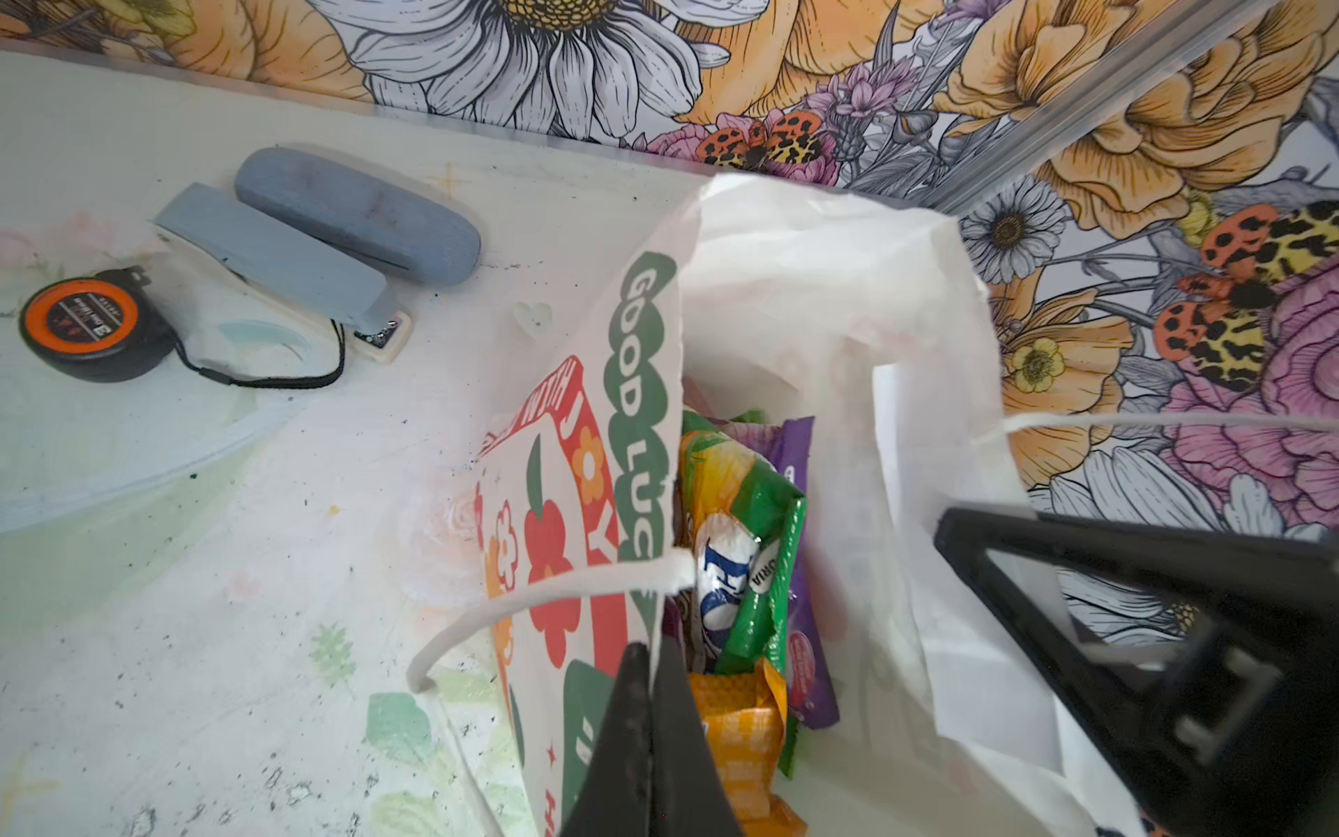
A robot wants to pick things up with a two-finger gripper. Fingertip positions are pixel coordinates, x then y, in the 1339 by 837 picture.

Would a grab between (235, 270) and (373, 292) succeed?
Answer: No

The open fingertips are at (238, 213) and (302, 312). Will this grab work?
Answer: No

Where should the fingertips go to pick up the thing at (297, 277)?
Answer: [[259, 326], [350, 242]]

